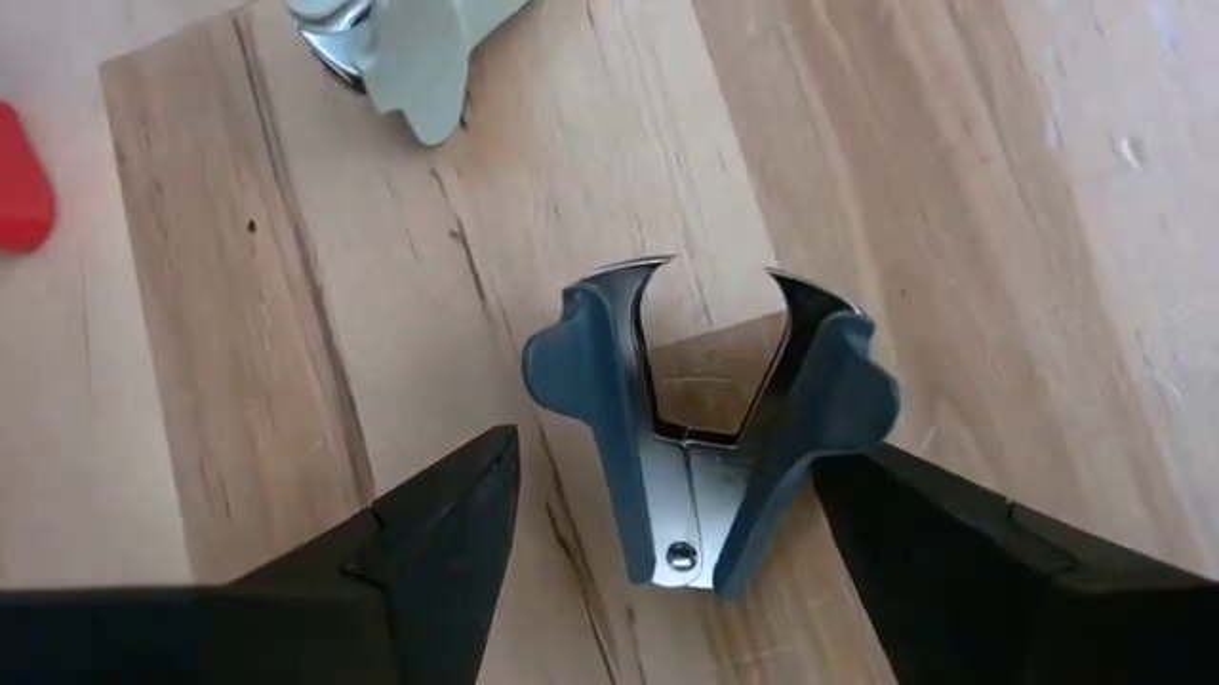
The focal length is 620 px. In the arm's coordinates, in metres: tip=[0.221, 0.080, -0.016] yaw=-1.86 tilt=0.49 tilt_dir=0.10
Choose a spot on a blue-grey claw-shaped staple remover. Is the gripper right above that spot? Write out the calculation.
Blue-grey claw-shaped staple remover: at (705, 484)
Going straight down, the gripper lands at: (682, 448)
Gap right in the picture ≈ 0.005 m
Gap up in the picture ≈ -0.005 m
Picture right, in the arm's axes = (cos(yaw), sin(yaw)) = (cos(-1.86), sin(-1.86)) = (-0.285, -0.958)
Picture up, in the arm's axes = (-sin(yaw), cos(yaw)) = (0.958, -0.285)
Move = gap right · picture right + gap up · picture up = 0.005 · (-0.285, -0.958) + (-0.005) · (0.958, -0.285) = (-0.006, -0.003) m
Target = tip + move = (0.221, 0.080) + (-0.006, -0.003) = (0.215, 0.077) m
Distance to move = √((-0.006)² + (-0.003)²) = 0.007 m
Lined up (within 0.02 m)? 0.007 < 0.02, so yes
